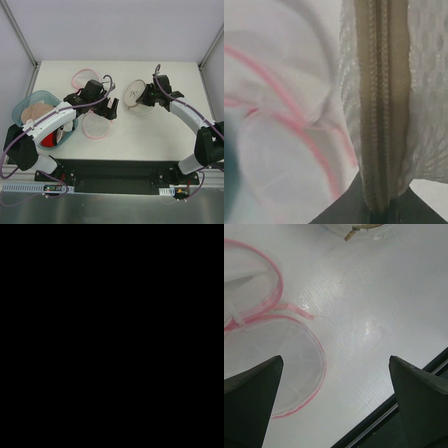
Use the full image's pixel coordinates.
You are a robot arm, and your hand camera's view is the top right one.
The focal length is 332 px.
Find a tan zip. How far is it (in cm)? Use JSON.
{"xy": [378, 49], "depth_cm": 8.6}
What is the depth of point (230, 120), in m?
0.450
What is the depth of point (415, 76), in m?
0.092
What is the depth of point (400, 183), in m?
0.102
